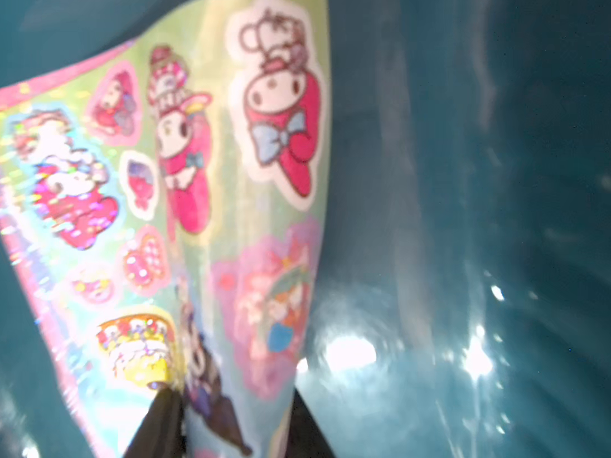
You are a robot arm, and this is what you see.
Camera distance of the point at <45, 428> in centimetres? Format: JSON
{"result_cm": 10.0}
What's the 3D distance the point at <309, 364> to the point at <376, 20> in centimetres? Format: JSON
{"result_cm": 7.6}
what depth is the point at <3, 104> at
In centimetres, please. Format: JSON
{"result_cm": 6.8}
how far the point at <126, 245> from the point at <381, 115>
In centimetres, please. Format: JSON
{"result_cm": 6.3}
